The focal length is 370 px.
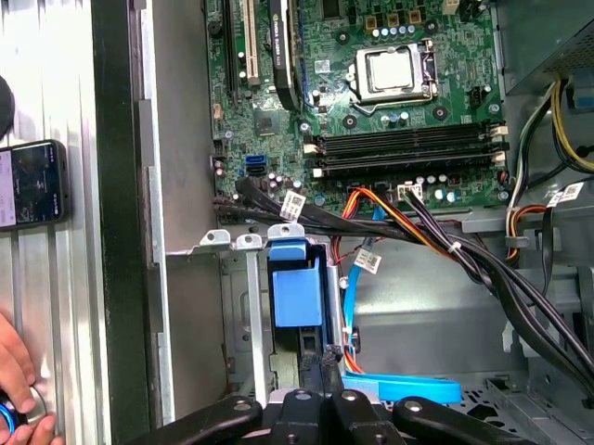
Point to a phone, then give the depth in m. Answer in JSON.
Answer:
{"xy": [32, 185], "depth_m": 0.346}

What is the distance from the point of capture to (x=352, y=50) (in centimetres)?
31.7

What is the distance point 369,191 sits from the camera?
0.275 meters

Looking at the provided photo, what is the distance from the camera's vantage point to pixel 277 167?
1.041 feet

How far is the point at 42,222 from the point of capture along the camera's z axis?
345 millimetres

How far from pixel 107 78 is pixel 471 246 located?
0.236 meters

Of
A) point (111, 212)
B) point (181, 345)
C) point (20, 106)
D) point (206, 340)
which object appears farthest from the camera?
point (20, 106)

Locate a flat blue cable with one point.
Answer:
(399,387)

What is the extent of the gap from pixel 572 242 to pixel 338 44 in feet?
0.771

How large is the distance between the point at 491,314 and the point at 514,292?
11.1 cm

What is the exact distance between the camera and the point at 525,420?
24.0 cm

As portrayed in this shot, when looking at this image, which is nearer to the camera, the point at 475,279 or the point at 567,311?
the point at 475,279

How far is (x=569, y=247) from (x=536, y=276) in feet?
0.099

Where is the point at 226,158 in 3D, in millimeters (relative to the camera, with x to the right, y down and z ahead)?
(-61, -59, 320)

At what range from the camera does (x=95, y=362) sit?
348 millimetres

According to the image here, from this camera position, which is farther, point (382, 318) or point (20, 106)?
point (20, 106)

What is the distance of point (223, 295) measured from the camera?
331 mm

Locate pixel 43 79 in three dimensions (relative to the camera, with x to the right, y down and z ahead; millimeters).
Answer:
(-256, -149, 366)

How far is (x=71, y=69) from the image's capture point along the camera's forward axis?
0.364 meters
